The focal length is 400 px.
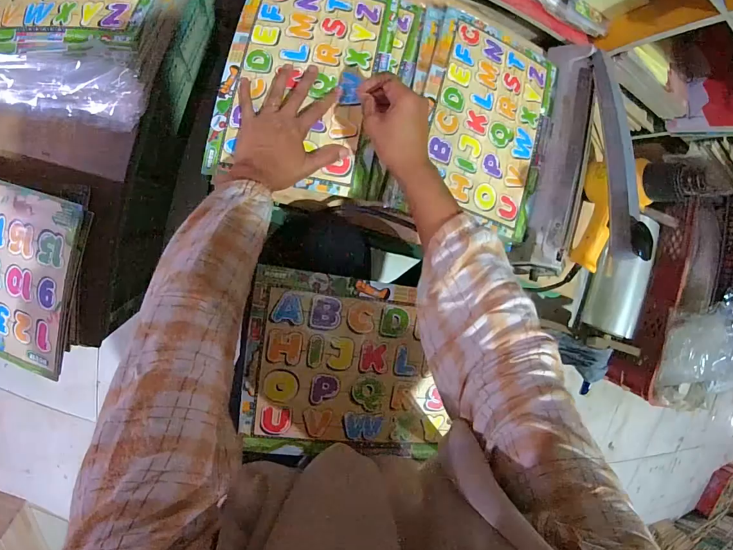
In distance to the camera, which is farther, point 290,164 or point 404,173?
point 290,164

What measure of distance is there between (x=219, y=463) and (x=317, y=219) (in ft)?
1.142

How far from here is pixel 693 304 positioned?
737 millimetres

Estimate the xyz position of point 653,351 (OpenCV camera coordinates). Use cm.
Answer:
(71.8, 18.2, 78.1)

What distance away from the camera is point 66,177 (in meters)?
0.397

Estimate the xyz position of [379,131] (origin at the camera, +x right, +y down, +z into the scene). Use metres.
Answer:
(0.015, -0.151, 0.398)

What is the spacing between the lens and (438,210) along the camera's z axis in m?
0.373

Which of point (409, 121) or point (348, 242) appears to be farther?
point (348, 242)

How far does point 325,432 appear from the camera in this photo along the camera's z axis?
0.419 meters

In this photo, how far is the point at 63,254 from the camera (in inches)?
13.15

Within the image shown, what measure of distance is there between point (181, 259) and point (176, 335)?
7.6cm

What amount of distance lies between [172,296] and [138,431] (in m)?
0.105

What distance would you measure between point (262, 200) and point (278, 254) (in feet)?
0.420

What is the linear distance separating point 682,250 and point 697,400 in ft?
1.579

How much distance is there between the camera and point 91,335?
441mm

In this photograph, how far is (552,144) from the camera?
20.68 inches

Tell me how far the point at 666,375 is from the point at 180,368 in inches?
39.29

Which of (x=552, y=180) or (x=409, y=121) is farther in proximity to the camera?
(x=552, y=180)

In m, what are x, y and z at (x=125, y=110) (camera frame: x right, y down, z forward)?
(-0.285, -0.199, 0.378)

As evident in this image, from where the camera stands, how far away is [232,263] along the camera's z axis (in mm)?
314

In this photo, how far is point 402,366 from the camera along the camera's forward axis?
44.3 cm
